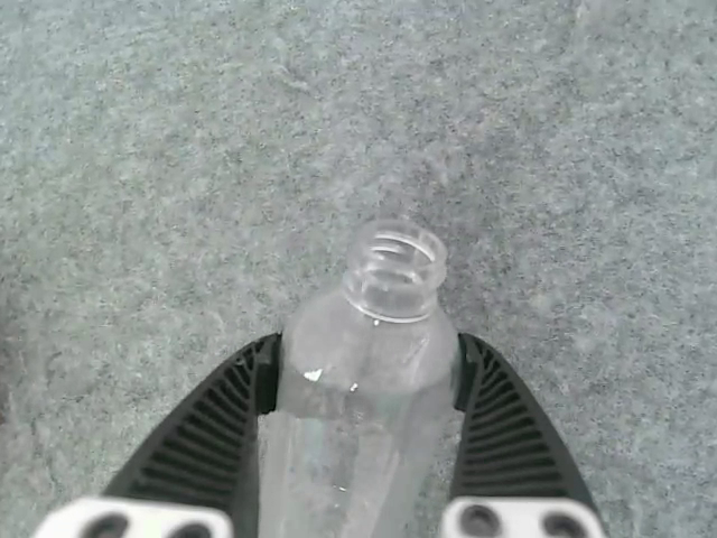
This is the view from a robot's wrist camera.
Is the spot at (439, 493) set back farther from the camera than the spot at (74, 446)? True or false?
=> False
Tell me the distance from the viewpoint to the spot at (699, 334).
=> The distance between the lens and the spot at (699, 334) is 220 mm.
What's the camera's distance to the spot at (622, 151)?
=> Relative to the camera, the spot at (622, 151) sits at a depth of 253 mm.
